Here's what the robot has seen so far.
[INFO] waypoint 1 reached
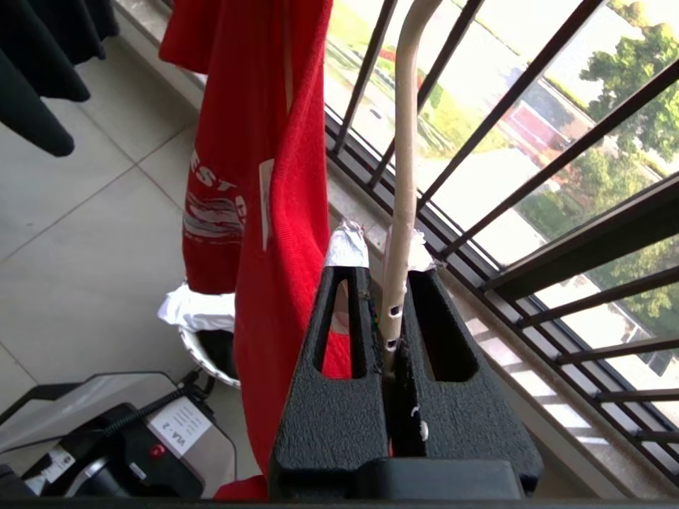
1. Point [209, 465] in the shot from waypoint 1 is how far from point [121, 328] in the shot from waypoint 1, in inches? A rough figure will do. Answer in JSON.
{"answer_in": 18}
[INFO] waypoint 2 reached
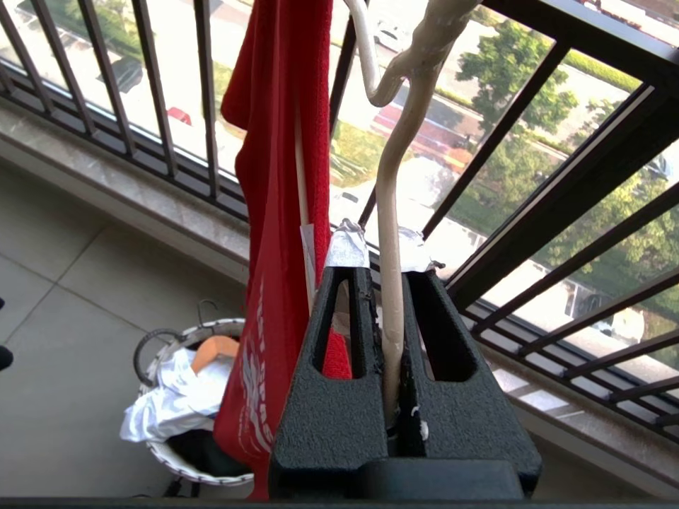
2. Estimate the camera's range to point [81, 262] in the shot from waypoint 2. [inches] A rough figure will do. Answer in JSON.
{"answer_in": 47}
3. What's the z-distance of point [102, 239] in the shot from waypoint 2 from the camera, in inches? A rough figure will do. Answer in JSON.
{"answer_in": 48}
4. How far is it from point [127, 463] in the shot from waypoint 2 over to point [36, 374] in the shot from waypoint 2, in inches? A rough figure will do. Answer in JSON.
{"answer_in": 12}
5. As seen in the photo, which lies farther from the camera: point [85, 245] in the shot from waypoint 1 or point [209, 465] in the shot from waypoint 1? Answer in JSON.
{"answer": "point [85, 245] in the shot from waypoint 1"}
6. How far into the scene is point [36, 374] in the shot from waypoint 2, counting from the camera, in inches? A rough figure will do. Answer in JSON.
{"answer_in": 43}
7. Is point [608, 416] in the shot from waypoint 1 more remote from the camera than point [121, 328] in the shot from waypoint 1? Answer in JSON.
{"answer": false}
